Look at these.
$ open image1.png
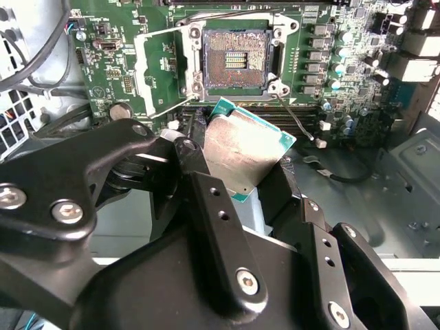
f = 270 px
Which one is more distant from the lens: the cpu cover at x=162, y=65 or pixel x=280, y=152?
the cpu cover at x=162, y=65
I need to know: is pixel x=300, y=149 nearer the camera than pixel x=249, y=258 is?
no
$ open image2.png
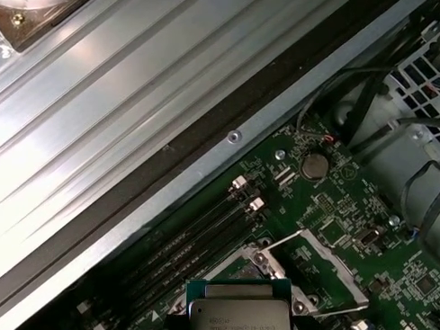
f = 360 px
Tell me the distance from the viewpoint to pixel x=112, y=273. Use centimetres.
27.4 cm
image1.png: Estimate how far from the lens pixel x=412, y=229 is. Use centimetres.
19.7 cm
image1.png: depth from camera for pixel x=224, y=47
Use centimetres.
23.4 cm
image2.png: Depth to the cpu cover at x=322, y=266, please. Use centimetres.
27.1 cm
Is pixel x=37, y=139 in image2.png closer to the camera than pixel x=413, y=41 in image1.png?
no
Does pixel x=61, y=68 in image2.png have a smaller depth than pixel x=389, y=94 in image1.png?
no
